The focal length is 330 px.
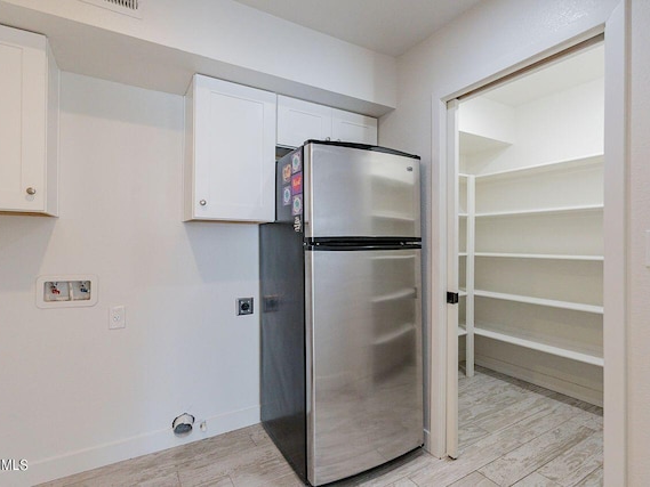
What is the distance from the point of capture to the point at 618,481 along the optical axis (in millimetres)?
1269

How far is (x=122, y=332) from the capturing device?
1.85m

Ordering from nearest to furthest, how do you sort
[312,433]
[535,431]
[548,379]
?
1. [312,433]
2. [535,431]
3. [548,379]

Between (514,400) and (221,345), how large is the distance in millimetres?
2361

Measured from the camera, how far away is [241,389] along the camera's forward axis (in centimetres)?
220

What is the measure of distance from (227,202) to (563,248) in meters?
2.81

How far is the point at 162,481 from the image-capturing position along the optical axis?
1.68 meters

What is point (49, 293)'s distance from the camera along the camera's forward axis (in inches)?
66.0

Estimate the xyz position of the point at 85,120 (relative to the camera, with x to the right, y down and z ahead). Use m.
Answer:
(-1.31, -0.67, 1.76)

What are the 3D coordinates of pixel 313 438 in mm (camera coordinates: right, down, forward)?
(-59, 957, 1624)

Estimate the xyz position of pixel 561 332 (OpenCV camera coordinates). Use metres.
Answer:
(2.02, 0.76, 2.93)

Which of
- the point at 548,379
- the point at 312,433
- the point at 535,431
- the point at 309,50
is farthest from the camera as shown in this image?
the point at 548,379

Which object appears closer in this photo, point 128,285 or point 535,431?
point 128,285

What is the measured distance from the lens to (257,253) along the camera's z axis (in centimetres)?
227

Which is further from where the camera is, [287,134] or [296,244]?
[287,134]

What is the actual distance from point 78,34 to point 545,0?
207 cm

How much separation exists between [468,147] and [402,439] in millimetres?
2797

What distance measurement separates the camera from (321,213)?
1638 millimetres

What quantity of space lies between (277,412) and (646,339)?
1759 mm

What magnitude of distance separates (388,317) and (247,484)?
3.68 feet

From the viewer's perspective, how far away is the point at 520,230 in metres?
3.24

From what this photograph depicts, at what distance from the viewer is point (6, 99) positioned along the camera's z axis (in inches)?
52.3

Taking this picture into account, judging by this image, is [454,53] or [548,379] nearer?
[454,53]
